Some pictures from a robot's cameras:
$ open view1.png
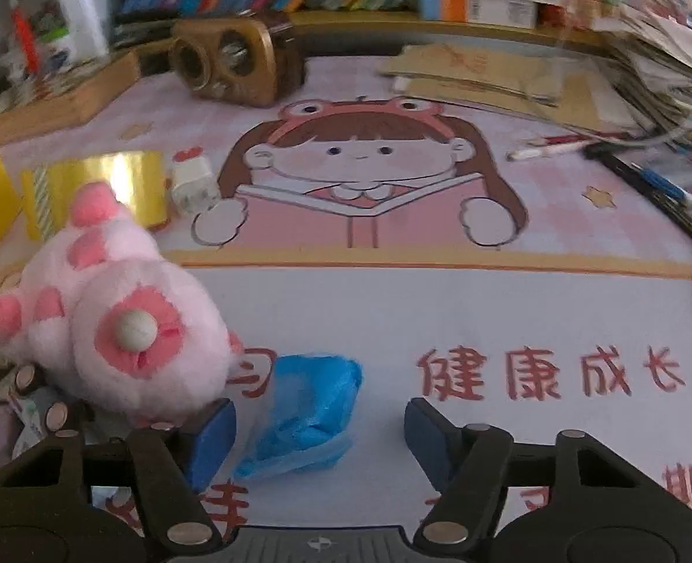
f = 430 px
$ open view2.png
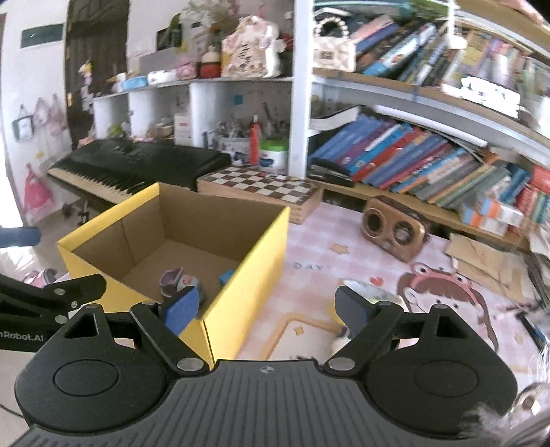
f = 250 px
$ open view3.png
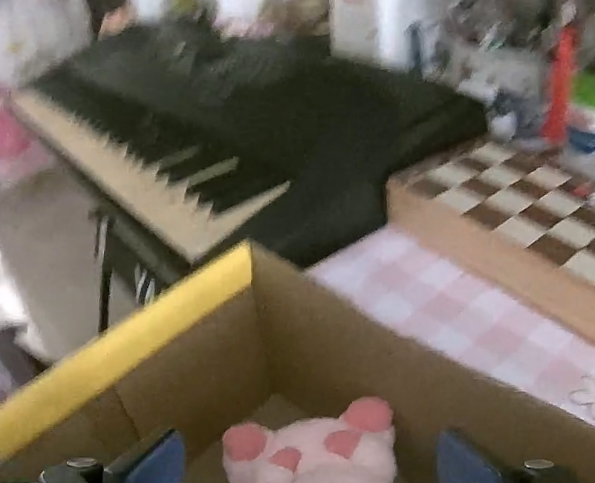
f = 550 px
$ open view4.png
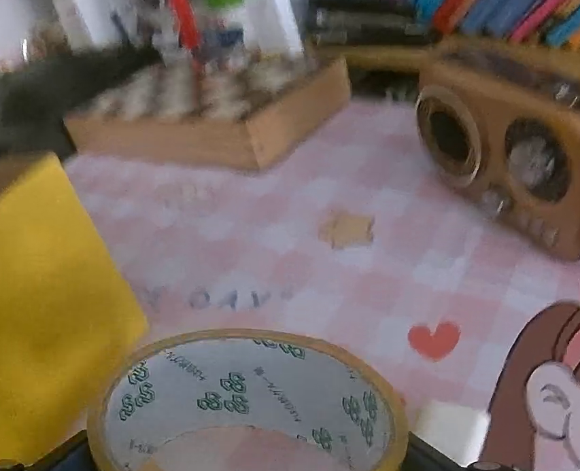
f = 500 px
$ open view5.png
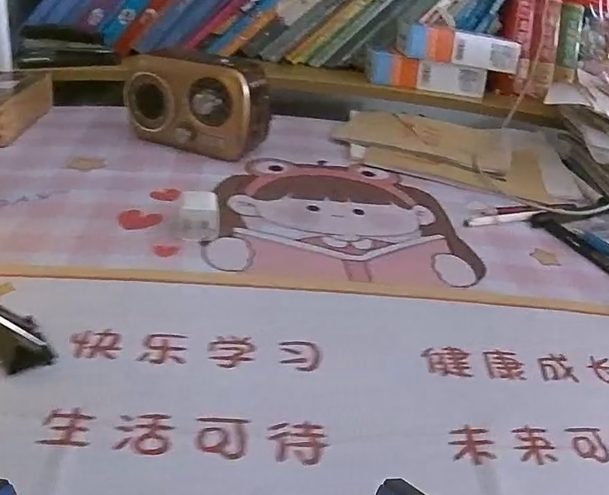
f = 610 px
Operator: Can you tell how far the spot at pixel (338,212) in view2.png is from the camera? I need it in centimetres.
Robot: 58.9 centimeters
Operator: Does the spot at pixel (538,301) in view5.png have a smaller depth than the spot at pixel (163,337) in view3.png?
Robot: No
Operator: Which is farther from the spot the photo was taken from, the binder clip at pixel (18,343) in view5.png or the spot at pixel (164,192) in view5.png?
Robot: The spot at pixel (164,192) in view5.png
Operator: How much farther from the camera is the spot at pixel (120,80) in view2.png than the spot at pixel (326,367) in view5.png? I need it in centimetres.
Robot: 59.5 centimeters
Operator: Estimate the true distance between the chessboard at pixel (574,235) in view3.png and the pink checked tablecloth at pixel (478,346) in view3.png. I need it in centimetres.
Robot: 11.6 centimeters
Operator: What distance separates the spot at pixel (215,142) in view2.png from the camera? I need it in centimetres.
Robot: 89.7 centimeters
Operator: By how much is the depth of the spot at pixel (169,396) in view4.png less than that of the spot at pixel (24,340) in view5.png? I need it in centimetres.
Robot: 15.2 centimeters
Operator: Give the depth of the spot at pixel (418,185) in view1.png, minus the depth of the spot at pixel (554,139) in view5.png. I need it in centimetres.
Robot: -43.7 centimeters
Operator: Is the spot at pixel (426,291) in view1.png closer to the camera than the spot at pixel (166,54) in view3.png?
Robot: Yes
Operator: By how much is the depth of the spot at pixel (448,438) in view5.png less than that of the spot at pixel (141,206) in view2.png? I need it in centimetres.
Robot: 9.2 centimeters
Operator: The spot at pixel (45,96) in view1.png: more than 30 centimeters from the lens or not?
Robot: Yes
